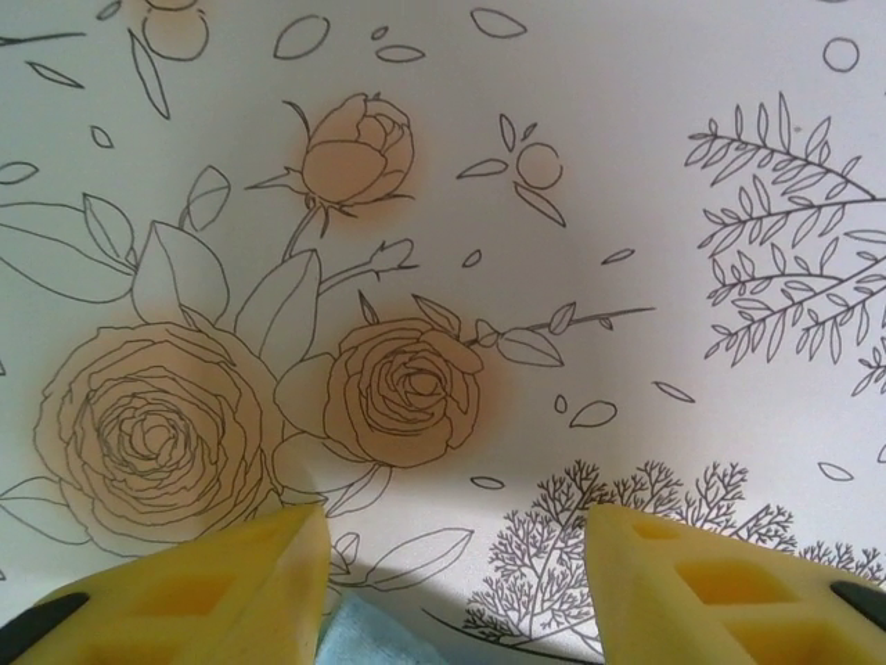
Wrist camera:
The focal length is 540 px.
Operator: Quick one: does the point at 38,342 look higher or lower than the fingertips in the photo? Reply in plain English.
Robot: In the photo, the point at 38,342 appears higher than the fingertips.
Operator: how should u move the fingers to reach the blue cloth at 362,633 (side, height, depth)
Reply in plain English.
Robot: Relative to the jaws and in their own frame, the blue cloth at 362,633 is 17 millimeters left, 20 millimeters down and 6 millimeters back.
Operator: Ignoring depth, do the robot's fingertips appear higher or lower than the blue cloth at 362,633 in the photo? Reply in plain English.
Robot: The robot's fingertips are higher in the photo.
